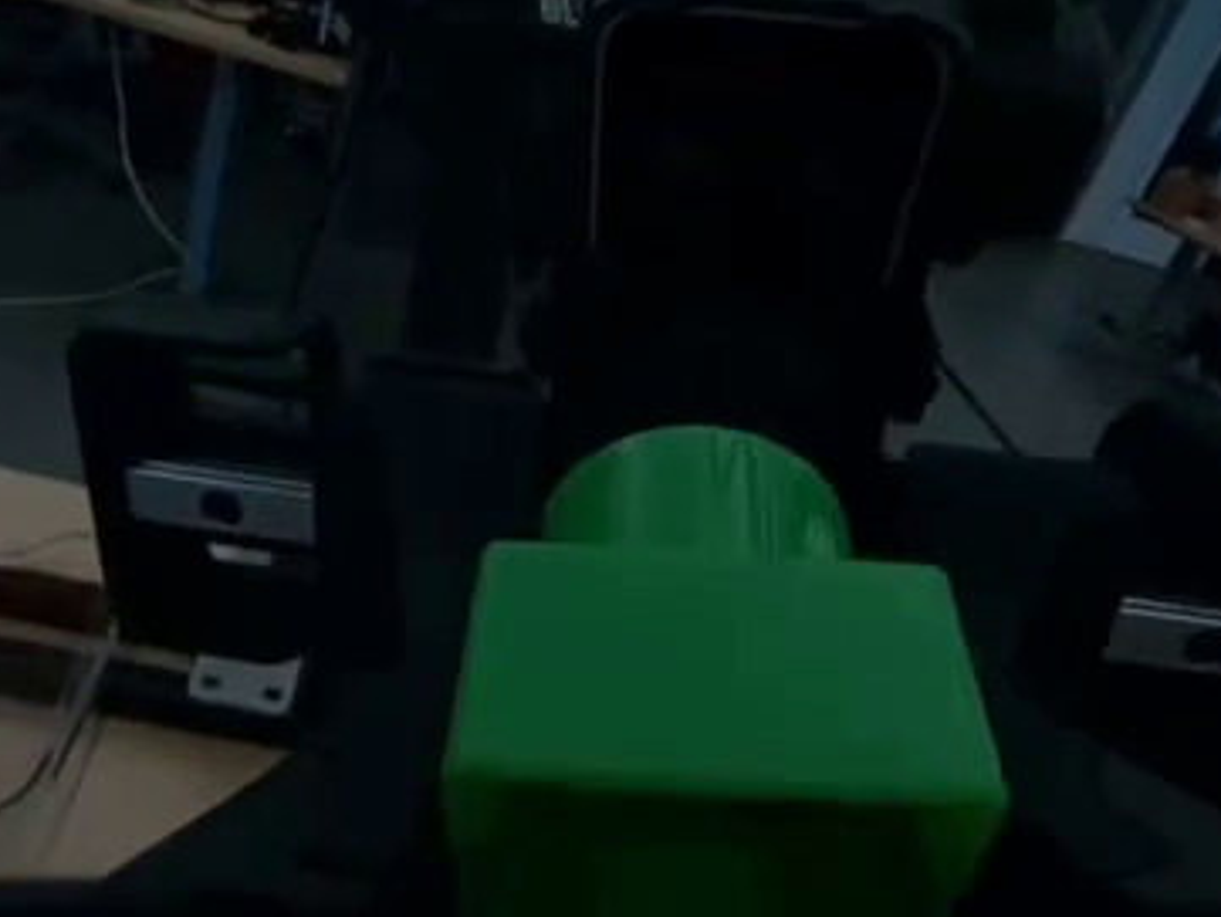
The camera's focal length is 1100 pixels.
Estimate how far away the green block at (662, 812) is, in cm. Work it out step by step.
Actual size ≈ 3.6 cm
Endpoints: (448, 812), (1002, 812)
Size in the image = 1002 − 448 = 554 px
Depth = focal length × actual size ÷ size in the image = 1100 × 3.6 ÷ 554 = 7.1 cm
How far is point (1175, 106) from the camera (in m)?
5.104
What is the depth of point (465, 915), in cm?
7.7
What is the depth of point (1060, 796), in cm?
6.9
